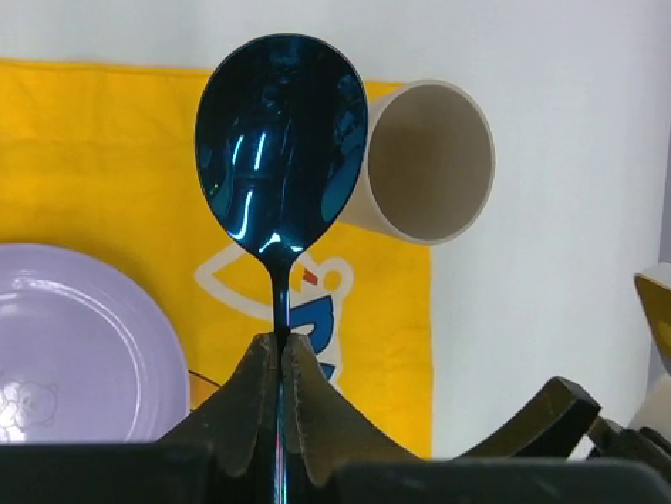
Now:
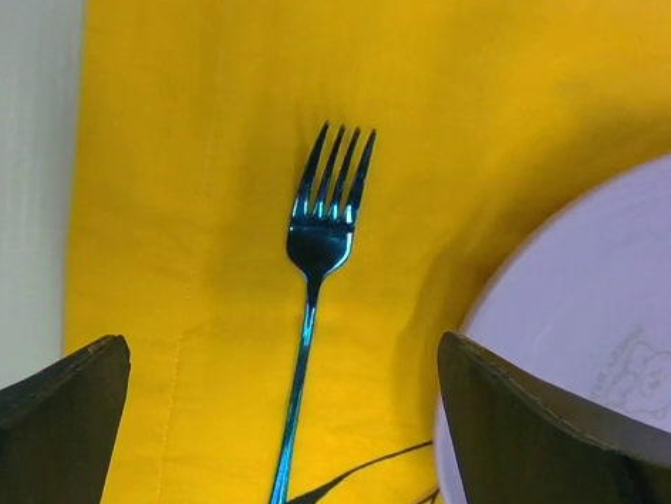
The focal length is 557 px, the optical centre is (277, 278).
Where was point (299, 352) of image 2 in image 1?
out of view
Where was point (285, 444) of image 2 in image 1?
out of view
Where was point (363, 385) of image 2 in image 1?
out of view
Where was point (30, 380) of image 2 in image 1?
on the gripper
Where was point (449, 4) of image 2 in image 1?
out of view
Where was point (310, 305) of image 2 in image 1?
out of view
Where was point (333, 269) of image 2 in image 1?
out of view
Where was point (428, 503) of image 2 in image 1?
out of view
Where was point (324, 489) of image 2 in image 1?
out of view
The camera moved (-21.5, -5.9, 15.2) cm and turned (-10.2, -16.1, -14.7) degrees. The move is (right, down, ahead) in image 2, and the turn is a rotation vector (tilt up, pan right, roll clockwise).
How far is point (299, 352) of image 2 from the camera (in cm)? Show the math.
In image 1: out of view, so can't triangulate
Estimated depth ≈ 21.6 cm
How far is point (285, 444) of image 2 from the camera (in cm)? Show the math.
In image 1: out of view, so can't triangulate
Estimated depth ≈ 23.0 cm
